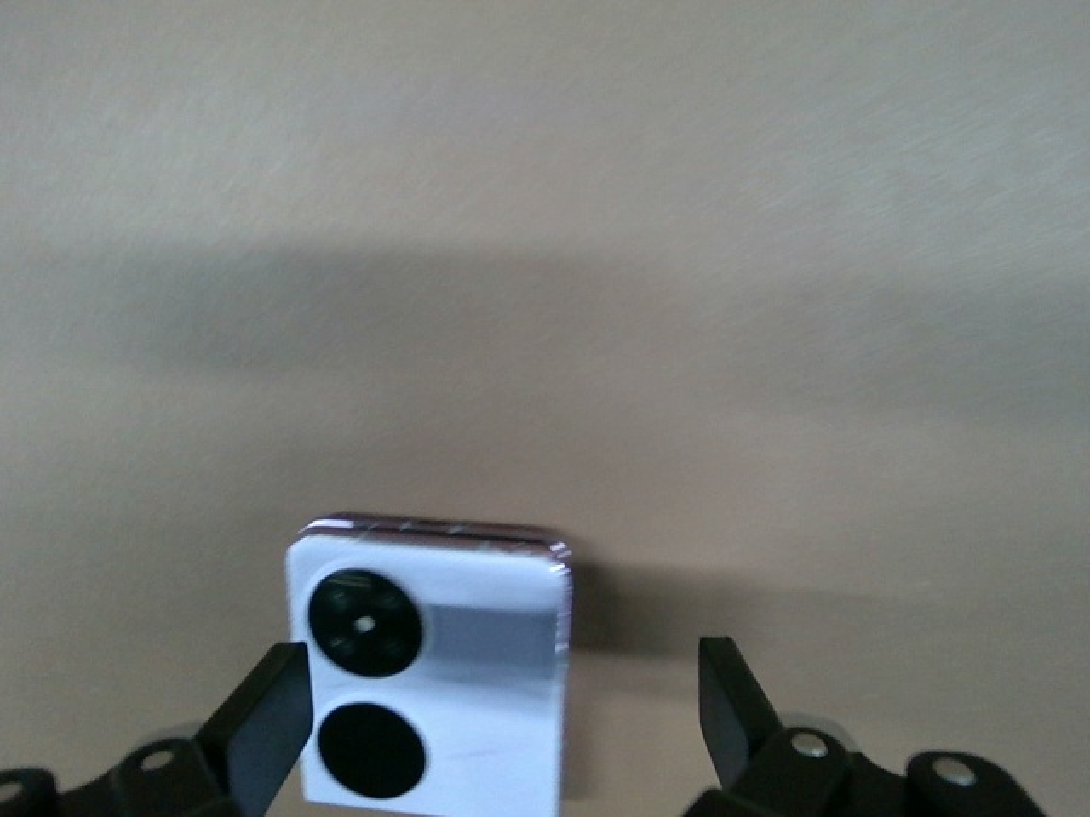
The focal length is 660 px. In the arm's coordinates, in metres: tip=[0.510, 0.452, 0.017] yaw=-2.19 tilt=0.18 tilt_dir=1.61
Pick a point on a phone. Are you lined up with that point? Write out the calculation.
Phone: pixel (433, 622)
Going straight down, the gripper lands at: (505, 650)
Offset right in the image ≈ -0.017 m
Offset up in the image ≈ 0.010 m
Image right, in the arm's axes = (cos(yaw), sin(yaw)) = (cos(-2.19), sin(-2.19)) = (-0.580, -0.814)
Image up, in the arm's axes = (-sin(yaw), cos(yaw)) = (0.814, -0.580)
Move = offset right × image right + offset up × image up = -0.017 × (-0.580, -0.814) + 0.010 × (0.814, -0.580) = (0.018, 0.008) m
Goal = tip + move = (0.510, 0.452) + (0.018, 0.008) = (0.528, 0.460) m
Length of the move = √(0.018² + 0.008²) = 0.01970 m
Lined up (within 0.02 m)? 0.01970 < 0.02, so yes
